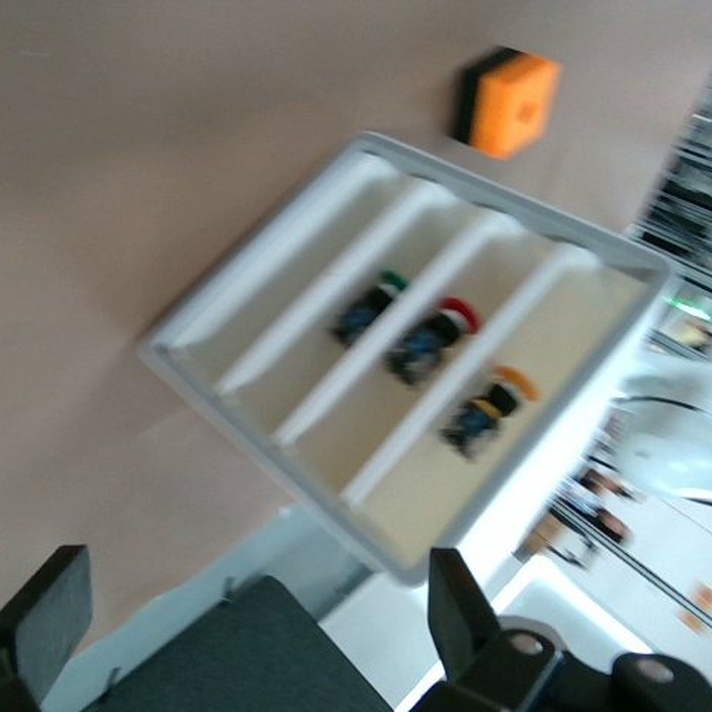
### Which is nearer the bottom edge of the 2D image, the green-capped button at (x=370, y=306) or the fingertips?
The fingertips

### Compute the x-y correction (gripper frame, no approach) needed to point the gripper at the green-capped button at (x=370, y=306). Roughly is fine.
3 in right and 3 in up

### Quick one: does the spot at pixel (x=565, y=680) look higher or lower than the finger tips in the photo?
Lower

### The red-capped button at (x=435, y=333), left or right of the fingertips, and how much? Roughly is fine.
5 in right

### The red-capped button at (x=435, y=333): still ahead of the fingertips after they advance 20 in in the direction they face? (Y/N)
N

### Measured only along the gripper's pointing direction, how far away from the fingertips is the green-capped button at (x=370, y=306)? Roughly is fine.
About 14 in

